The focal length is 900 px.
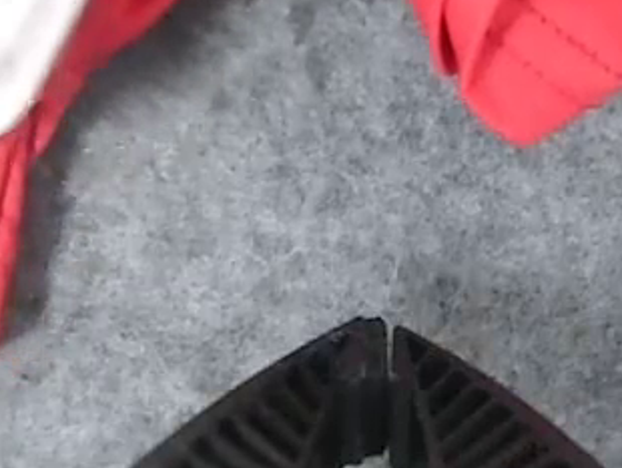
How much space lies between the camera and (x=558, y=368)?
13.5 centimetres

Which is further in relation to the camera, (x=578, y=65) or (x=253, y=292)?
(x=253, y=292)

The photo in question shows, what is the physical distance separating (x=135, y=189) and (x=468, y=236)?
0.052m

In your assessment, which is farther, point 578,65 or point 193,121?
point 193,121

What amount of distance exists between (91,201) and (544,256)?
7.0cm

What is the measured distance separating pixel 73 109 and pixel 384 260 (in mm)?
54

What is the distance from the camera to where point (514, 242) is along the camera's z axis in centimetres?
13.7

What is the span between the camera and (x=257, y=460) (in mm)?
102

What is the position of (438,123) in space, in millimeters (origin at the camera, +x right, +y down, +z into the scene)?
(20, -17, 140)

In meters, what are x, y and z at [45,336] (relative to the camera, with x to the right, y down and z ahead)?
(-0.039, 0.015, 0.145)

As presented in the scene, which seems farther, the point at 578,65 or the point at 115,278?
the point at 115,278

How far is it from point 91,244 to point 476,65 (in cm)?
6.6

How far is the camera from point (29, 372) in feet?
0.476

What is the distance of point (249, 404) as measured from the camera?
111mm

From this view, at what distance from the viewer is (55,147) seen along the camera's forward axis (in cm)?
14.7

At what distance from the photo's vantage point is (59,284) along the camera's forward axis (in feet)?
0.477

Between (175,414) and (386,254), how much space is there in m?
0.039

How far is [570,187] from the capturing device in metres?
0.136

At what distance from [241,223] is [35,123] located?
0.032 metres

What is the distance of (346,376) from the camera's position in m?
0.116

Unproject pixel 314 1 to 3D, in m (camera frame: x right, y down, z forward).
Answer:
(0.000, -0.037, 0.144)
